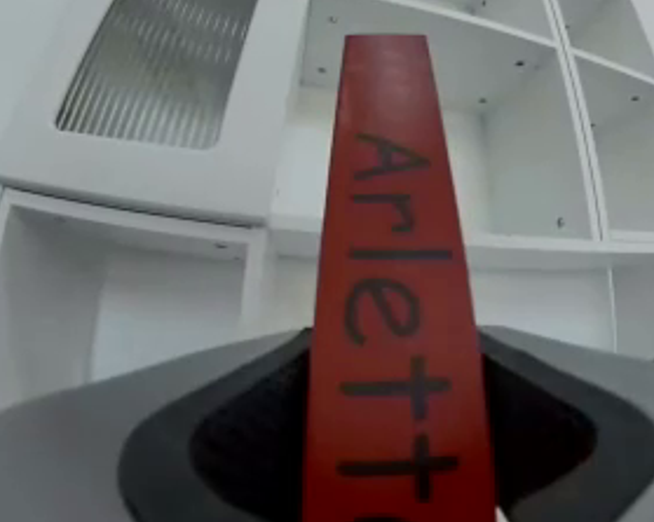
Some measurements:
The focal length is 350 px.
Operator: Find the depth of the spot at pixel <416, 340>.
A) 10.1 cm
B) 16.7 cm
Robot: A)
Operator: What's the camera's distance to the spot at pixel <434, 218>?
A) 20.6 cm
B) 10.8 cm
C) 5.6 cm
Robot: B)
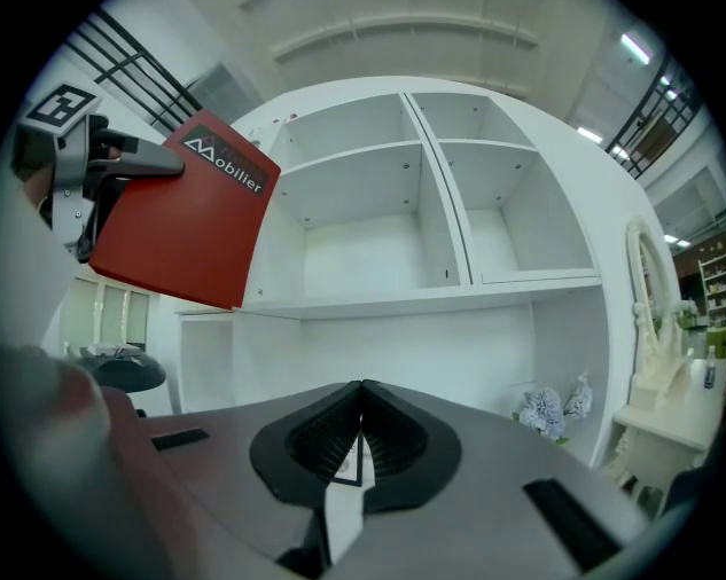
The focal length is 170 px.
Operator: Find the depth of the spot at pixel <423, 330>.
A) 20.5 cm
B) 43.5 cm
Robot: B)
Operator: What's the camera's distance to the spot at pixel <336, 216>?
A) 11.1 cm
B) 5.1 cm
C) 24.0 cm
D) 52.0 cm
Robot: D)
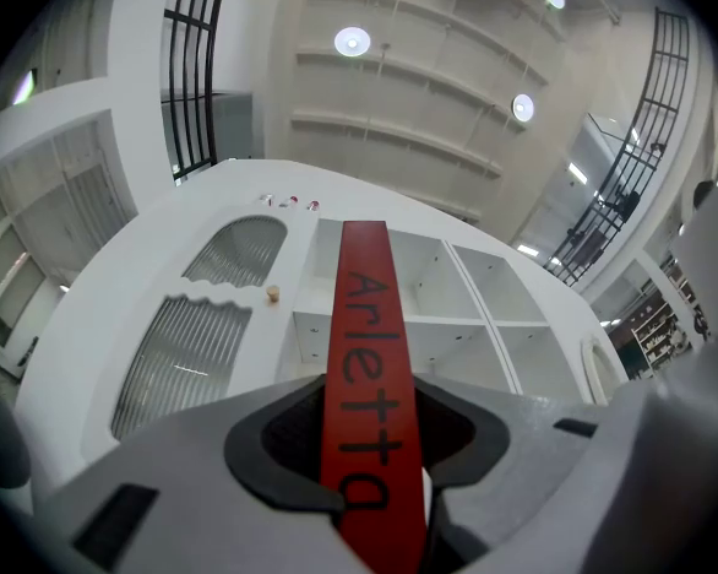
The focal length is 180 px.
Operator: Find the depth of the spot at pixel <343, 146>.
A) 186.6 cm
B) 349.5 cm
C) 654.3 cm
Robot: B)
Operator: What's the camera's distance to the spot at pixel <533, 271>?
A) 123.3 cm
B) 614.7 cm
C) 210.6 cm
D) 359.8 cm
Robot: A)
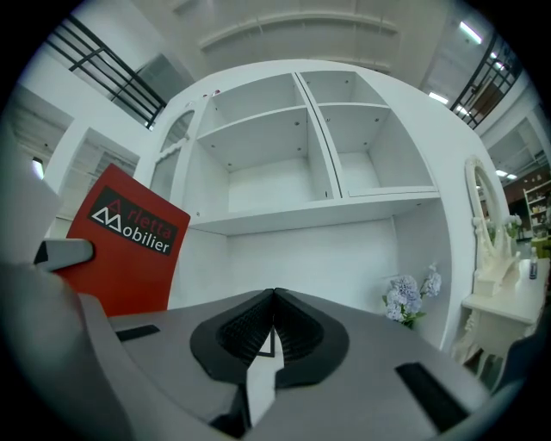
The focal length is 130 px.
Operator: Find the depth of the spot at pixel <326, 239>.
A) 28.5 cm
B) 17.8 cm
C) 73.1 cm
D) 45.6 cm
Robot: D)
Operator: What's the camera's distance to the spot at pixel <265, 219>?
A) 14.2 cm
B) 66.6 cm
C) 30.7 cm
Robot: C)
